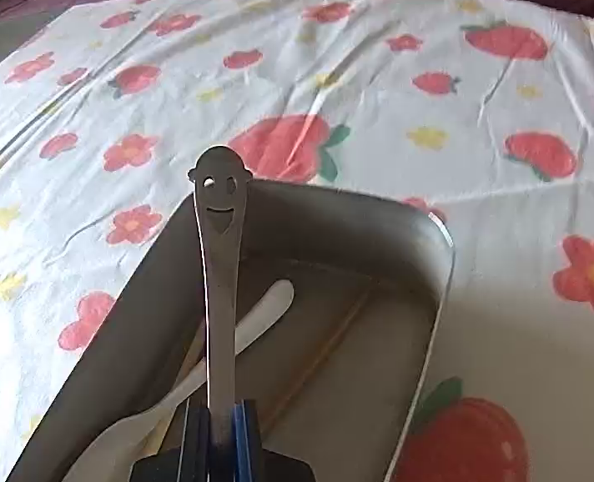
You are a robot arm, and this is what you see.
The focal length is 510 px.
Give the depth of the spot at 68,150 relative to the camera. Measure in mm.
379
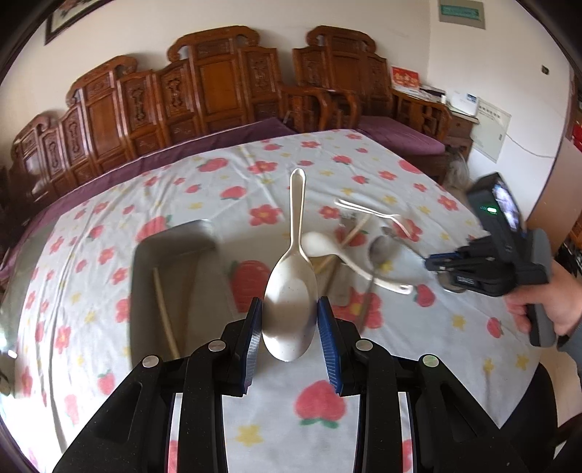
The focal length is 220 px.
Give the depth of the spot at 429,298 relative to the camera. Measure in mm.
250
